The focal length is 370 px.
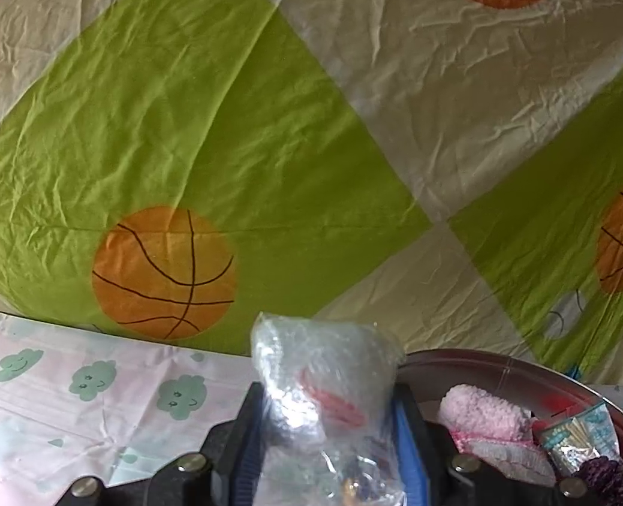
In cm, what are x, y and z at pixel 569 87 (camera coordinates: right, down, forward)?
(27.1, -19.1, 29.4)

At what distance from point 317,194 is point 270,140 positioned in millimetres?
61

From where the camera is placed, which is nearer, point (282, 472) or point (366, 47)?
point (282, 472)

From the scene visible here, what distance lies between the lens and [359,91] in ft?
0.94

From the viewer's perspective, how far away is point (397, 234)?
1.101ft

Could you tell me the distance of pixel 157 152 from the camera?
0.938ft

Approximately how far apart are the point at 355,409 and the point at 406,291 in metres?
0.28

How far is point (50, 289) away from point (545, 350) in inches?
23.48

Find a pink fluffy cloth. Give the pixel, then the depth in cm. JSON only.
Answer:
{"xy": [484, 419], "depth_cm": 22.2}

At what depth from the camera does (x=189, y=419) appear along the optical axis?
0.881 feet

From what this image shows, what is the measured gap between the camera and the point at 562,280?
0.37 m

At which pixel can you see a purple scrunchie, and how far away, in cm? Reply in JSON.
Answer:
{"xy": [607, 482], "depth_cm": 14.1}

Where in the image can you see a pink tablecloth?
(10, 431)

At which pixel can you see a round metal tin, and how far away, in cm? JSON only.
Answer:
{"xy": [508, 363], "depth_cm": 31.9}

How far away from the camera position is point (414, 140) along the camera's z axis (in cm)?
30.4

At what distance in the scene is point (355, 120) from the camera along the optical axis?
0.960 ft

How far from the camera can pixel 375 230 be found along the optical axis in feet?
1.08

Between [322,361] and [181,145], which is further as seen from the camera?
[181,145]

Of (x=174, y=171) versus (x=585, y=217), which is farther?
(x=585, y=217)

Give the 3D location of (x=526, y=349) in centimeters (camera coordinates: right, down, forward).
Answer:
(27.0, 11.4, 39.0)

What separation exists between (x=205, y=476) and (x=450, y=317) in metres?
0.36

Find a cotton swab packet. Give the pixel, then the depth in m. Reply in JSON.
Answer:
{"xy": [577, 437], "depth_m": 0.204}
